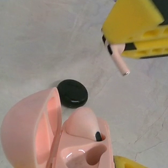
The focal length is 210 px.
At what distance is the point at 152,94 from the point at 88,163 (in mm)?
376

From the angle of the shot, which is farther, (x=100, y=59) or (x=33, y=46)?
(x=100, y=59)

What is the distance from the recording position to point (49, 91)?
8.2 centimetres

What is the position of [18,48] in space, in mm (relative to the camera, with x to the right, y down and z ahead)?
(-110, -59, 356)

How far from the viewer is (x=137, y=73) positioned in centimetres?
45.4

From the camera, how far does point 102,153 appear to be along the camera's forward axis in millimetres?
76

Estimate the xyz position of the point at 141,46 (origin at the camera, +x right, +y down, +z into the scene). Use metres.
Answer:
(0.044, -0.028, 0.163)

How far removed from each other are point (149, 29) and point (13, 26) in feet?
1.048

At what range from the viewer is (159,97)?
0.426m

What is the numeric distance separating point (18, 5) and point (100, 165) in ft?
1.479

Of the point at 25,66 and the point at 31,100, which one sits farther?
the point at 25,66

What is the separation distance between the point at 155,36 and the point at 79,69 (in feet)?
0.813

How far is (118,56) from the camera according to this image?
0.146 meters

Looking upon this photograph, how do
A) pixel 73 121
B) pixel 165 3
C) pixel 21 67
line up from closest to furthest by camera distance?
pixel 73 121 < pixel 165 3 < pixel 21 67

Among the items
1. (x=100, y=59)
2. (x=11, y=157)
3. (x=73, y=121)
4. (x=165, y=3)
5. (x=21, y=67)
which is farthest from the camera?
(x=100, y=59)

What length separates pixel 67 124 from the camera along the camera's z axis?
0.274 ft

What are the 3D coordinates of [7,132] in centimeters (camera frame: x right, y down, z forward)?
(-2.3, 1.5, 6.3)

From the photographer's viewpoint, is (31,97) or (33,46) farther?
(33,46)

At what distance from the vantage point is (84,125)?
0.080 metres

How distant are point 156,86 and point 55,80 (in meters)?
0.227

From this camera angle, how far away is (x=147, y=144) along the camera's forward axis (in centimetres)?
32.7

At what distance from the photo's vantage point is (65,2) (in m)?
0.544
